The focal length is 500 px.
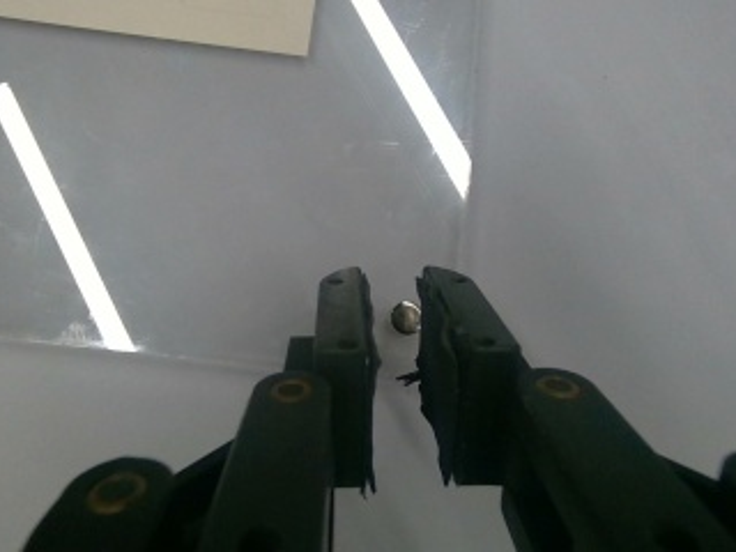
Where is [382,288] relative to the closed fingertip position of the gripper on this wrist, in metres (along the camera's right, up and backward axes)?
(0.000, 0.003, -0.024)

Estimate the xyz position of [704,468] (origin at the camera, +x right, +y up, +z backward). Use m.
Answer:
(0.092, -0.052, -0.139)

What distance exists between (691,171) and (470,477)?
0.12 m

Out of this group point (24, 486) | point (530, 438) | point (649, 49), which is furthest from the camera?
point (649, 49)

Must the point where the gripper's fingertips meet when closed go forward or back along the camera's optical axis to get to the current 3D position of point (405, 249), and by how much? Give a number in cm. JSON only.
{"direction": "forward", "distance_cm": 2.6}

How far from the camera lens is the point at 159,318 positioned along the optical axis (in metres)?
0.13

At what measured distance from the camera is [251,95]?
141 mm

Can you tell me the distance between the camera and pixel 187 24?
0.14 metres

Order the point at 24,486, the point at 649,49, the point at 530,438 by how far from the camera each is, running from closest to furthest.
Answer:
the point at 530,438
the point at 24,486
the point at 649,49

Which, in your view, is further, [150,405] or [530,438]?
[150,405]

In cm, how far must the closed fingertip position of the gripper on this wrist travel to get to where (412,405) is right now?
3.6

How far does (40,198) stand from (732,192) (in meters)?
0.20

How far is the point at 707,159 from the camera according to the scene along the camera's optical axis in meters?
0.15

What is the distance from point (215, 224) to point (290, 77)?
0.05 meters

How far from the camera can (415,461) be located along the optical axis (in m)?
0.13

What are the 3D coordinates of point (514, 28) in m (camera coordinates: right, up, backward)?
(0.044, 0.074, -0.151)

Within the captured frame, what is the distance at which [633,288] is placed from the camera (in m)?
0.14

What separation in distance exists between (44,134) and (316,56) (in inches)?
3.10

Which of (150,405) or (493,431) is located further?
(150,405)

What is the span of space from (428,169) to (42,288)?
11.0cm

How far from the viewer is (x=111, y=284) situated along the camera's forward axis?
0.13 metres

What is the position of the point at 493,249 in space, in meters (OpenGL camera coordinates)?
(0.035, 0.007, -0.141)

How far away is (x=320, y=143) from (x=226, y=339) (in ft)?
0.20

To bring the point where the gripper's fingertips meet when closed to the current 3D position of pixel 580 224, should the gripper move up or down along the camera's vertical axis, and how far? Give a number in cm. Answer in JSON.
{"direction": "up", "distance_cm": 2.1}

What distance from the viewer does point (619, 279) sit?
143 mm

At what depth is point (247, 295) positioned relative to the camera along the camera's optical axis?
0.438ft

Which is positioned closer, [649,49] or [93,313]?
[93,313]
